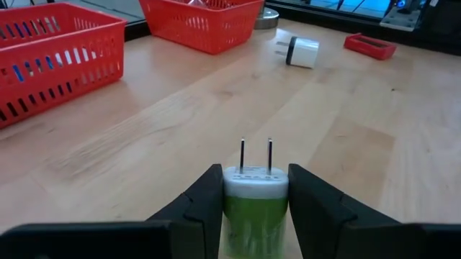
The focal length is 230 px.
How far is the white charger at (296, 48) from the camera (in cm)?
26.3
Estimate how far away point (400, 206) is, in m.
0.137
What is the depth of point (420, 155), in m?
0.173
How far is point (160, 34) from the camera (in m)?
0.337
